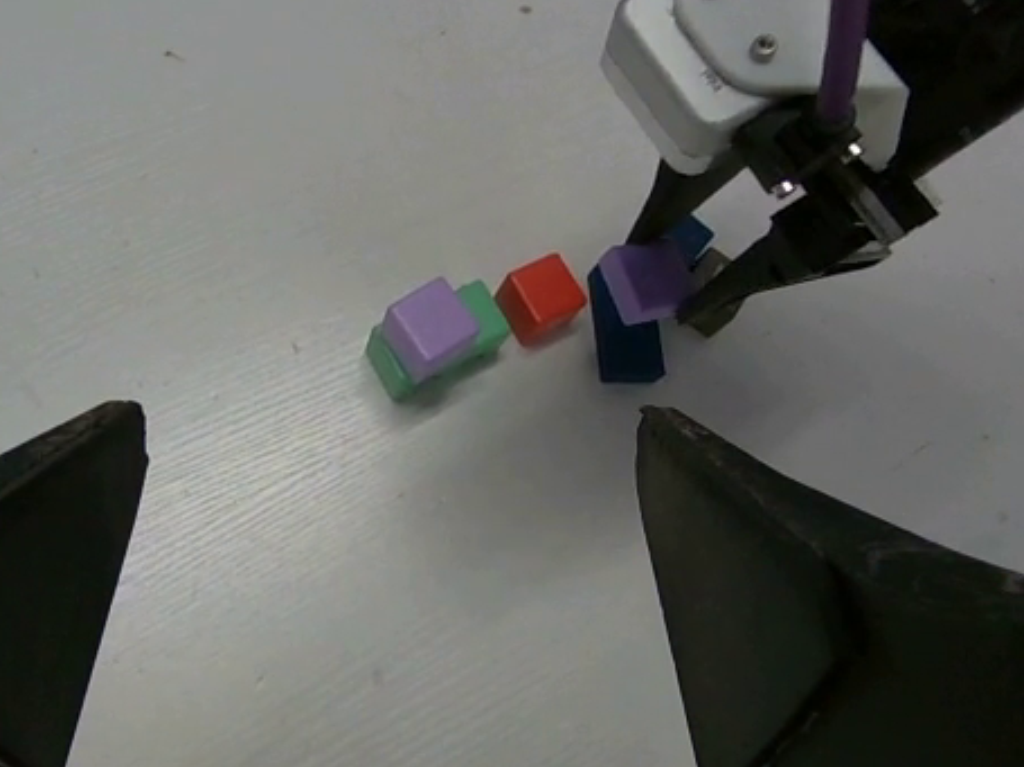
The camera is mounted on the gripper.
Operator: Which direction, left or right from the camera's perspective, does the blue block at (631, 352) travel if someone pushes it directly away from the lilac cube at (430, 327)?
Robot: right
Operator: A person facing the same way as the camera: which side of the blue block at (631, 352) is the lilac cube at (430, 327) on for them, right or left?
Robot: left
